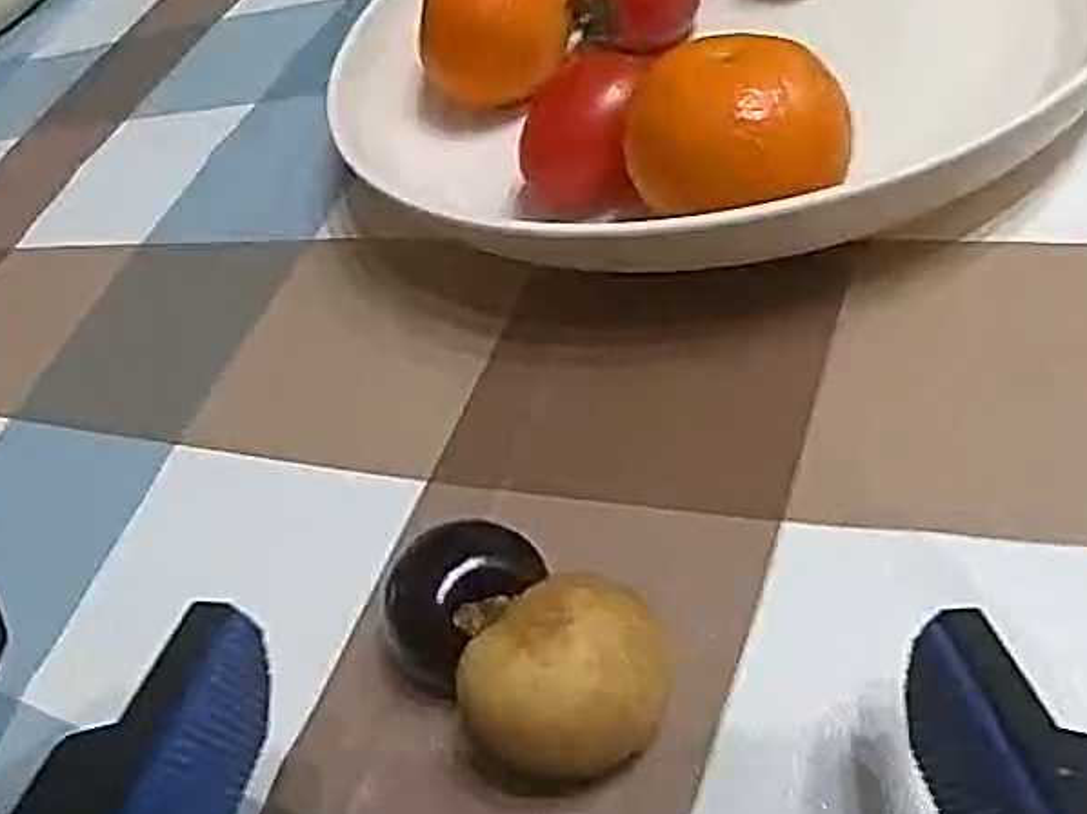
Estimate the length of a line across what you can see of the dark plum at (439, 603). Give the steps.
Physical size ≈ 2.5 cm
Edges: (397, 658), (501, 525)
Size in the image = √((501 - 397)² + (658 - 525)²) = 169 px
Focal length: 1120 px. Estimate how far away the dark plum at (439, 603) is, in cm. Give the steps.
Depth = focal length · physical size / size in the image = 1120 · 2.5 / 169 = 16.6 cm
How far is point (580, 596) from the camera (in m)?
0.143
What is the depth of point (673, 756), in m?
0.147
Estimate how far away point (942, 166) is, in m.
0.174
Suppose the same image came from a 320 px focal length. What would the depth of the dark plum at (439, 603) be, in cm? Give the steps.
Depth = focal length · physical size / size in the image = 320 · 2.5 / 169 = 4.7 cm
